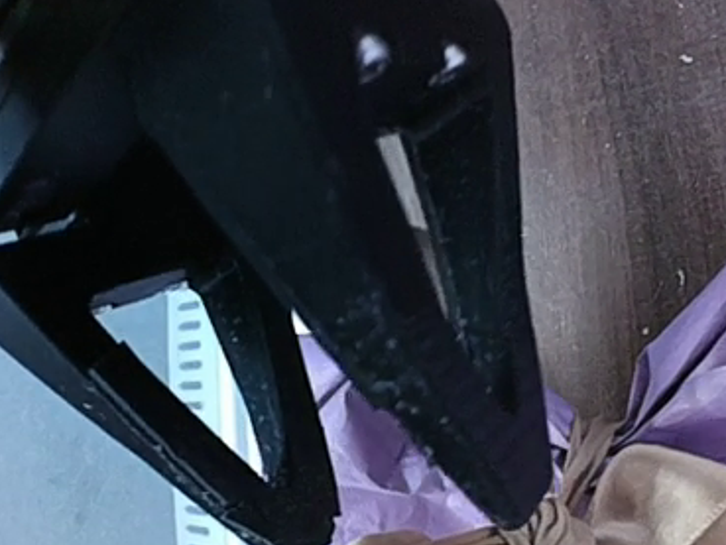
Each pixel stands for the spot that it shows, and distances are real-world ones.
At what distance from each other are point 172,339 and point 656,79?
277 millimetres

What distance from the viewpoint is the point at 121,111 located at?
8.3 cm

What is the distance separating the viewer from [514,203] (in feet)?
0.32

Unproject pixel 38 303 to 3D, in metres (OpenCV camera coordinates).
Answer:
(-0.053, 0.006, 0.100)

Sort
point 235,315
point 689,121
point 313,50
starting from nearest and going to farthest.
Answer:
point 313,50, point 235,315, point 689,121

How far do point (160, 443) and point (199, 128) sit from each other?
2.34 inches

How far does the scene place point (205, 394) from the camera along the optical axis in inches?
13.41

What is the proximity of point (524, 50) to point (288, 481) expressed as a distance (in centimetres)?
21.9

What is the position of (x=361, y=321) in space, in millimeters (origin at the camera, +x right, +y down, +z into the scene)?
(0, 5, 71)

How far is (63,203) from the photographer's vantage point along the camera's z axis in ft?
0.34

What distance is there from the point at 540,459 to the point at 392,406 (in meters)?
0.03

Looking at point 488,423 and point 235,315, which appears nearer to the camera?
point 488,423

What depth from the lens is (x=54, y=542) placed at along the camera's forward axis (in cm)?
40.5

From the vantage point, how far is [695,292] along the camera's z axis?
0.727 feet

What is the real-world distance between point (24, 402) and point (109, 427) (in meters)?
0.40

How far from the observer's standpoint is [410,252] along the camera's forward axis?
7.1 cm

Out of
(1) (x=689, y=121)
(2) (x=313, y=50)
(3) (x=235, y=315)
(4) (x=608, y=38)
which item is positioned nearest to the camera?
(2) (x=313, y=50)

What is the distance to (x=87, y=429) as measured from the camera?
0.39 meters

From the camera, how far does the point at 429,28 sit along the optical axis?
8.1cm

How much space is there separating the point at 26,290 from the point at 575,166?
0.21m

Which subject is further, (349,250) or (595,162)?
(595,162)

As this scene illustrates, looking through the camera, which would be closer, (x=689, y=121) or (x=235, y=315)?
(x=235, y=315)

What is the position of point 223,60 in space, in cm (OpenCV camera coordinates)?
(-1.3, -2.0, 6.1)
